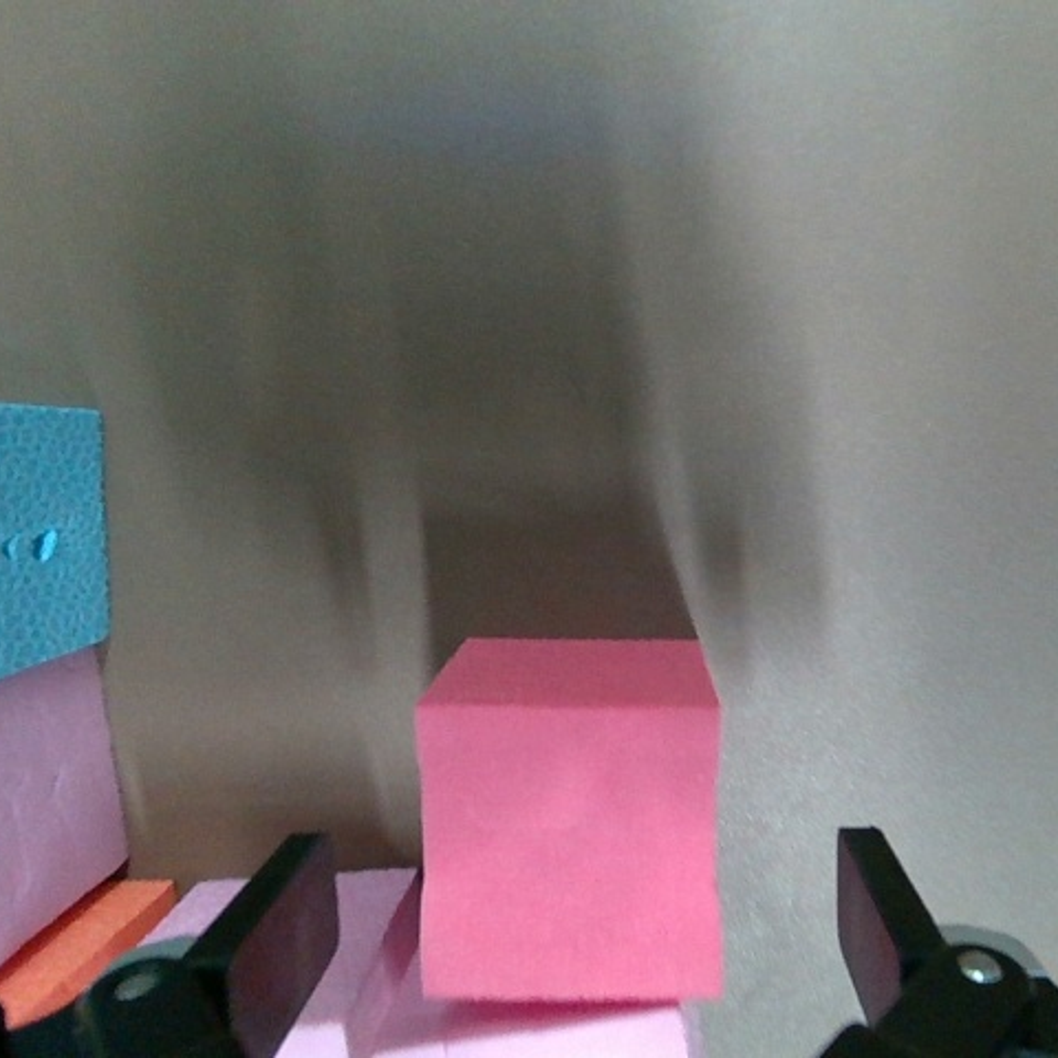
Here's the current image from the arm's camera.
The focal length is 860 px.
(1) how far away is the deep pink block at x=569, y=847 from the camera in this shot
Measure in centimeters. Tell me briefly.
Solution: The deep pink block at x=569, y=847 has a depth from the camera of 16.0 cm.
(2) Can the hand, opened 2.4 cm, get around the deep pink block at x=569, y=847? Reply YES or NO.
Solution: NO
